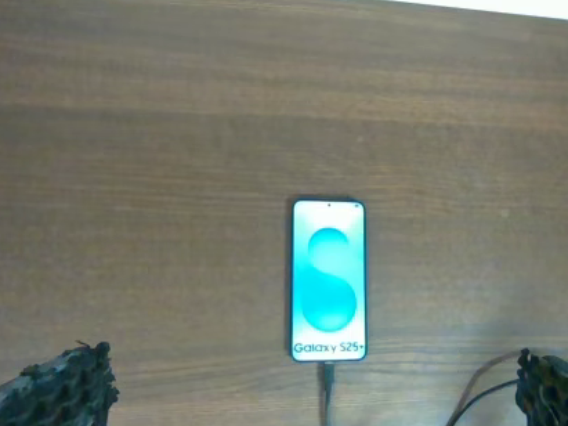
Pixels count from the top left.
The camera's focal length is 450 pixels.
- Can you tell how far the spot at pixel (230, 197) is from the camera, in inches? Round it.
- Close to 18in.
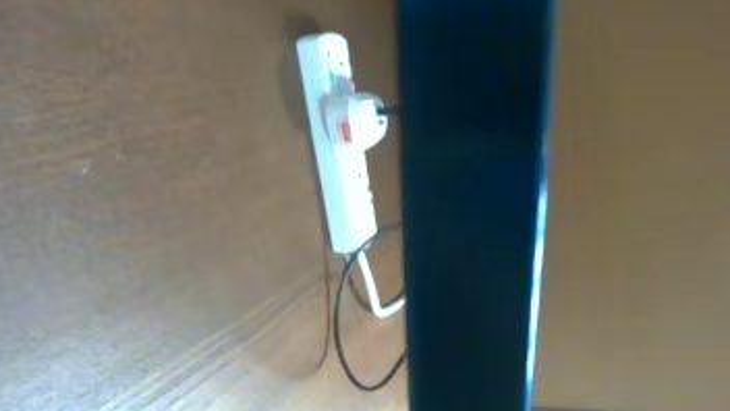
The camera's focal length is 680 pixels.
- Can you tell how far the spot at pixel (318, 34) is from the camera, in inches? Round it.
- Close to 27in.
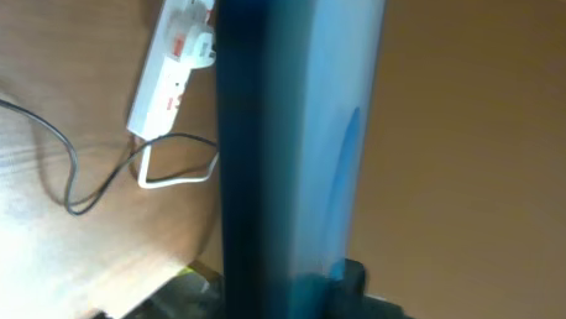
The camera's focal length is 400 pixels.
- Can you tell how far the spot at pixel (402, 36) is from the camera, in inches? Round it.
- Close to 28in.
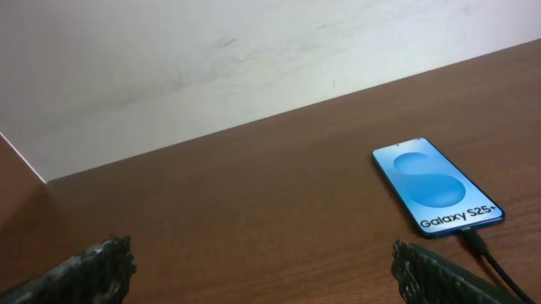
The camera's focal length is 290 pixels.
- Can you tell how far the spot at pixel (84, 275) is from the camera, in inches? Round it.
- Close to 3in.
